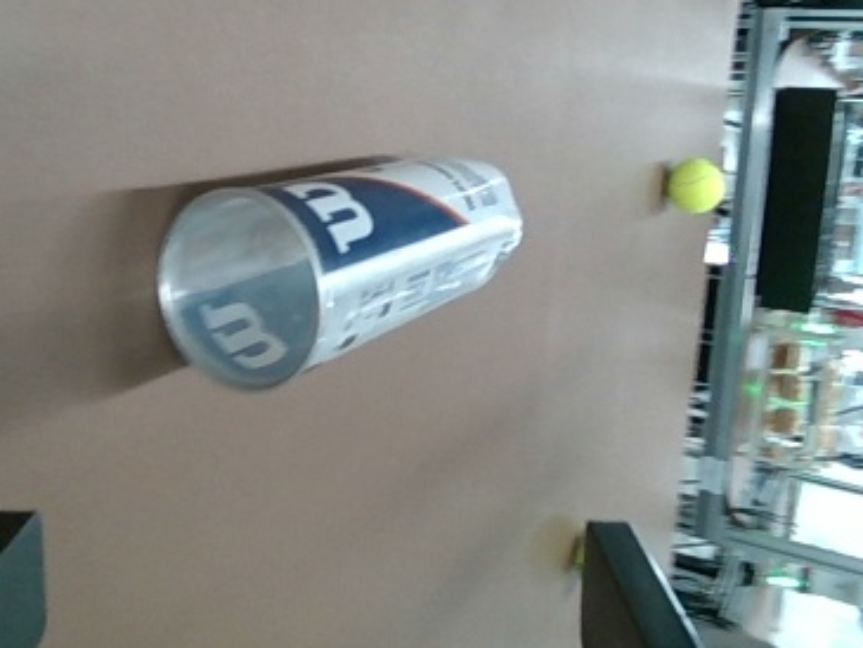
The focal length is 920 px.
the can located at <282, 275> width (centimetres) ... 7.2
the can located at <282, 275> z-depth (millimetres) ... 342
